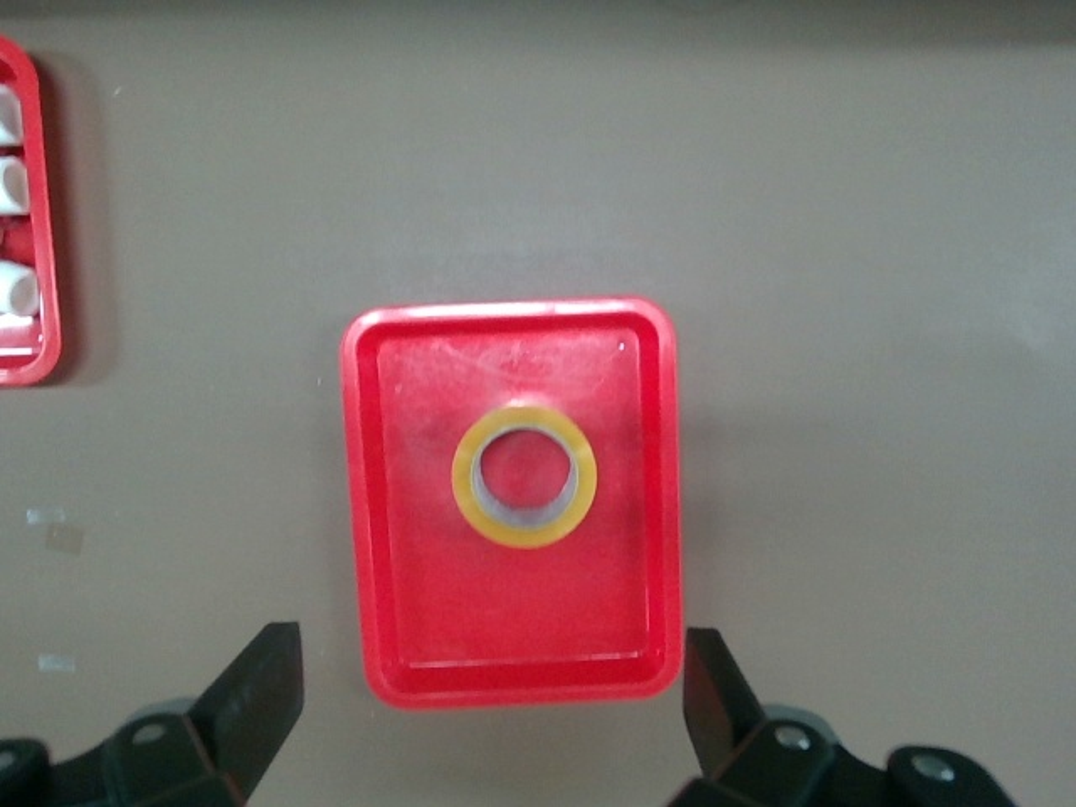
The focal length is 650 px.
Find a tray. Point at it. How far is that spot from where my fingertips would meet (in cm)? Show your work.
Where the fingertips would meet: at (499, 643), depth ~ 16.4 cm
Tray: at (404, 622), depth ~ 56.1 cm
Forward = object depth - fingertip depth = 56.1 - 16.4 = 39.7 cm
Right of the fingertips ~ -10.8 cm
Down from the fingertips ~ 12.8 cm
Distance = sqrt(forward**2 + right**2 + down**2) = sqrt(39.7**2 + (-10.8)**2 + 12.8**2) = 43.1 cm
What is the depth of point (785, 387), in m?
0.548
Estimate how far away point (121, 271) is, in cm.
53.3
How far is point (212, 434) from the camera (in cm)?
54.6
